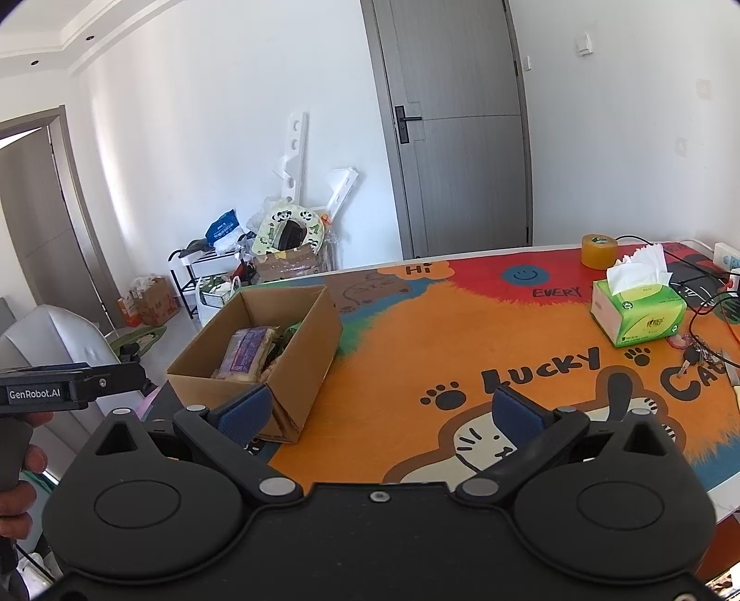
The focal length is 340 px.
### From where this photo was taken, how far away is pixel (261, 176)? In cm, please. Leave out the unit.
200.7

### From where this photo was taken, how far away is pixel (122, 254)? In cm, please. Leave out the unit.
231.4

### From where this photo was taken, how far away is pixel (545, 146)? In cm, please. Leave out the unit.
157.3

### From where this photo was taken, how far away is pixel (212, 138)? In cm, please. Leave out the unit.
187.8

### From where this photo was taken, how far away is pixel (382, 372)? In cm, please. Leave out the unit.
45.8

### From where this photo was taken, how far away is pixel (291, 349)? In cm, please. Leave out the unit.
36.3

